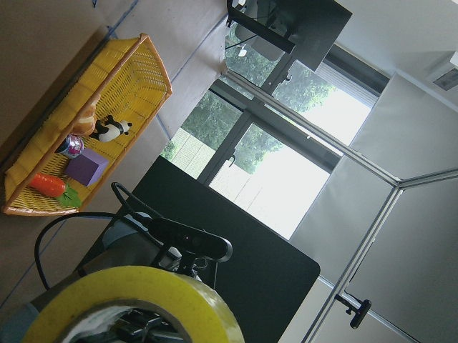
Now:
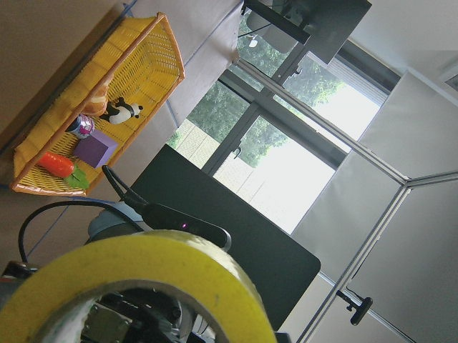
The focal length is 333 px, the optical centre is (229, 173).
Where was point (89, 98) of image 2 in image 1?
[77, 120]
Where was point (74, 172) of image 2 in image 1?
[66, 191]
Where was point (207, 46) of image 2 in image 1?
[195, 59]
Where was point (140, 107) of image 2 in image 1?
[129, 124]
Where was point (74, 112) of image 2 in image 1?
[63, 133]
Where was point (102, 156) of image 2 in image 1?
[93, 173]
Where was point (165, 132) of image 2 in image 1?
[158, 145]
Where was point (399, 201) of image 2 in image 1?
[392, 202]
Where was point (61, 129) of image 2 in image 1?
[50, 151]
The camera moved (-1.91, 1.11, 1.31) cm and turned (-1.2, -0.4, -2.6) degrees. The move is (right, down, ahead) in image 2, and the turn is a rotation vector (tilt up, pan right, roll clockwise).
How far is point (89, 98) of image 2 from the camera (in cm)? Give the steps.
Match in image 1: (77, 120)
Lens distortion: small
With the camera's turn undone = (77, 120) rotated by (1.2, 0.4, 2.6) degrees = (82, 106)
Disparity in y = 106 − 98 = 8 px, too small to triangulate
Estimated depth ≈ 56.8 cm
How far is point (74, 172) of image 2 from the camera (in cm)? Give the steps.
Match in image 1: (66, 191)
Lens distortion: small
With the camera's turn undone = (66, 191) rotated by (1.2, 0.4, 2.6) degrees = (68, 177)
Disparity in x = 68 − 74 = -6 px, too small to triangulate
Estimated depth ≈ 74.4 cm
